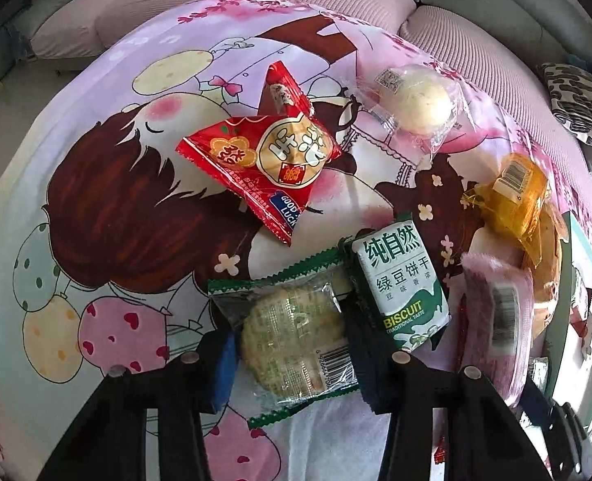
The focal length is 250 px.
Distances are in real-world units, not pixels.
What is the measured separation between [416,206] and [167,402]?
0.540 feet

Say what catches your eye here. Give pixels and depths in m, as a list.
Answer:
- green-and-white biscuit pack (400, 288): 0.108 m
- red snack packet (261, 161): 0.102 m

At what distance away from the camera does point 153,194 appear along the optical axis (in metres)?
0.127

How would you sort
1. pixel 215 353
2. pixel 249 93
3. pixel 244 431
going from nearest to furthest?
pixel 215 353, pixel 244 431, pixel 249 93

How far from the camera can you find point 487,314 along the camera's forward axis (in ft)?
0.328

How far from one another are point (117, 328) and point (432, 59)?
0.403 metres

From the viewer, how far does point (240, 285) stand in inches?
4.42

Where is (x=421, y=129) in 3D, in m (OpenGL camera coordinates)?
(0.086, 0.077, -0.145)

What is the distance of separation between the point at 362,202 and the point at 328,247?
36 millimetres

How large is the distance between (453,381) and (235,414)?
0.103m

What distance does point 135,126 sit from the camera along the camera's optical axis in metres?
0.133

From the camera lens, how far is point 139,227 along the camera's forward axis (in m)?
0.121

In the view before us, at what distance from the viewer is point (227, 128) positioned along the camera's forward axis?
102 millimetres

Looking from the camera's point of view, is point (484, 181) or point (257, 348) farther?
point (484, 181)

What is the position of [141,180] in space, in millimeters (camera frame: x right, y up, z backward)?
(-92, 37, -127)

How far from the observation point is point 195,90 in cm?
14.4

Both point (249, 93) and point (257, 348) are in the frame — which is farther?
point (249, 93)

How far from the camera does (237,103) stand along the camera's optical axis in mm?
147
